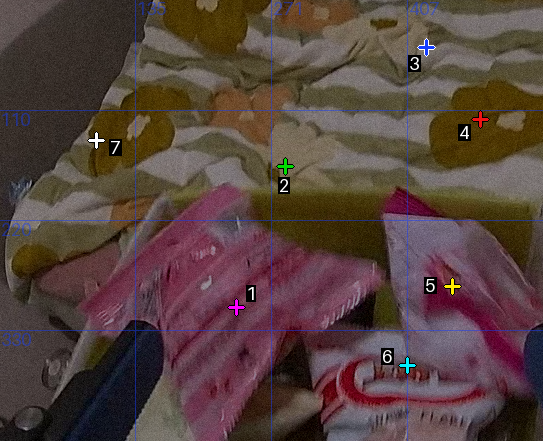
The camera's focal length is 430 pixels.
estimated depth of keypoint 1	182 millimeters
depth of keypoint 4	623 millimeters
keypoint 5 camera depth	153 millimeters
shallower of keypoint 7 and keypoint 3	Keypoint 3
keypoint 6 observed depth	161 millimeters
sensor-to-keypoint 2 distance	729 millimeters
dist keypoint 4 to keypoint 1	600 millimeters
